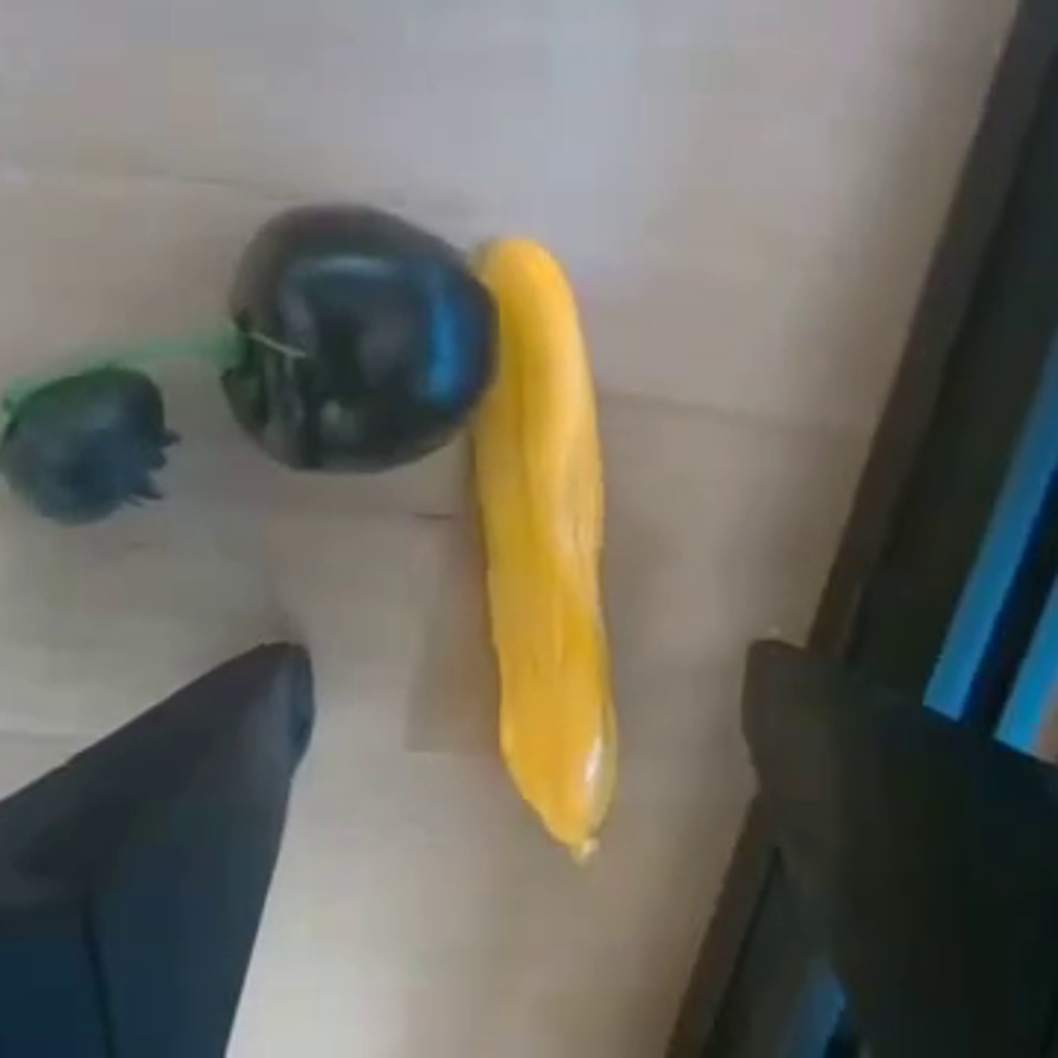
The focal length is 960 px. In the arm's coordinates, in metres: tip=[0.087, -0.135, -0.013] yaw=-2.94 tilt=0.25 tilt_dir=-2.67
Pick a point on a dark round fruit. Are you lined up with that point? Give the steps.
Dark round fruit: pixel (360, 336)
Where the gripper would land: (535, 684)
Offset right in the picture ~ -0.021 m
Offset up in the picture ~ 0.041 m
Picture right, in the arm's axes = (cos(yaw), sin(yaw)) = (cos(-2.94), sin(-2.94)) = (-0.980, -0.200)
Picture up, in the arm's axes = (-sin(yaw), cos(yaw)) = (0.200, -0.980)
Move = offset right * picture right + offset up * picture up = -0.021 * (-0.980, -0.200) + 0.041 * (0.200, -0.980) = (0.029, -0.036) m
Goal = tip + move = (0.087, -0.135) + (0.029, -0.036) = (0.116, -0.171) m
Length of the move = sqrt(0.029**2 + (-0.036)**2) = 0.046 m
Lined up (within 0.02 m)? 0.046 >= 0.02, so no
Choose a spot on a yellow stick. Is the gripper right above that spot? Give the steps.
Yellow stick: pixel (548, 530)
Where the gripper would land: (535, 684)
Offset right in the picture ~ 0.001 m
Offset up in the picture ~ 0.019 m
Picture right, in the arm's axes = (cos(yaw), sin(yaw)) = (cos(-2.94), sin(-2.94)) = (-0.980, -0.200)
Picture up, in the arm's axes = (-sin(yaw), cos(yaw)) = (0.200, -0.980)
Move = offset right * picture right + offset up * picture up = 0.001 * (-0.980, -0.200) + 0.019 * (0.200, -0.980) = (0.003, -0.019) m
Goal = tip + move = (0.087, -0.135) + (0.003, -0.019) = (0.090, -0.154) m
Length of the move = sqrt(0.003**2 + (-0.019)**2) = 0.019 m
Lined up (within 0.02 m)? 0.019 < 0.02, so yes
